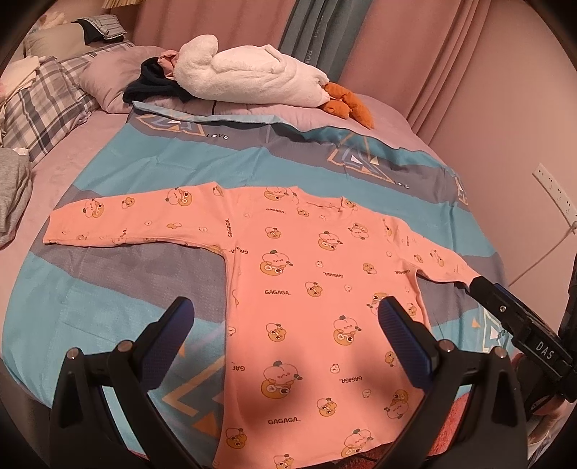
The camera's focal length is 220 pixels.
Q: What's the 3D distance the white plush toy seen at [252, 79] to the pink shirt seen at [307, 289]? (Unit: centimetres)
A: 56.6 cm
Q: What's the 3D distance the surface at [356, 277] to the surface at [474, 230]? (Unit: centimetres)
A: 66.2 cm
Q: What's the 3D distance the surface at [331, 75] to the surface at [166, 167]? (Unit: centimetres)
A: 125.4 cm
Q: What's the 3D distance the surface at [259, 81] to the surface at [358, 298]? (Unit: centimetres)
A: 60.1 cm
Q: In this photo, does the surface at [356, 277] lie less than 17 cm from the point the shot was taken from? Reply YES or NO.
A: NO
Q: Roughly how much farther back than the surface at [203, 281] is the surface at [358, 298]? (Unit: centimetres)
A: 4.8 cm
Q: Is it the case that the pink shirt seen at [307, 289] lies farther from the camera than the surface at [331, 75]? Reply YES or NO.
A: NO
Q: Which lies at a shorter distance from the camera: the white plush toy seen at [252, 79] or the surface at [166, 167]?
A: the surface at [166, 167]
